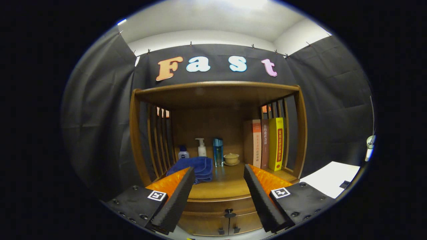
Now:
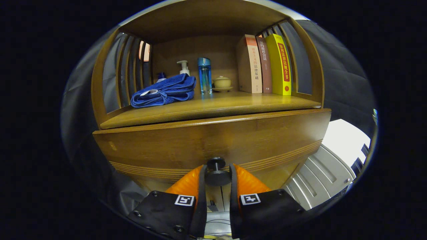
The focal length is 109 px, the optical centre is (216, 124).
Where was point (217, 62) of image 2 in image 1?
[227, 138]
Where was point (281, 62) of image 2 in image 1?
[277, 147]
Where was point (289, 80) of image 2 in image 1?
[280, 160]
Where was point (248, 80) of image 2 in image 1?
[250, 160]
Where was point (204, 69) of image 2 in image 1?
[218, 149]
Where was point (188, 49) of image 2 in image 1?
[203, 124]
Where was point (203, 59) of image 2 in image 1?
[217, 140]
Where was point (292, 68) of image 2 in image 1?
[284, 151]
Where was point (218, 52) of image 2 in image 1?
[228, 128]
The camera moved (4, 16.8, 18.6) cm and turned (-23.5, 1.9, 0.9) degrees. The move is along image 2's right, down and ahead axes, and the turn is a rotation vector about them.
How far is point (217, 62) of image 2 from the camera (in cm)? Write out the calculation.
In image 1: (227, 138)
Lens distortion: too large to triangulate
Estimated depth ≈ 43.8 cm
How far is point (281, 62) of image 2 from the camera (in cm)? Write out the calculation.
In image 1: (277, 147)
Lens distortion: too large to triangulate
Estimated depth ≈ 24.4 cm
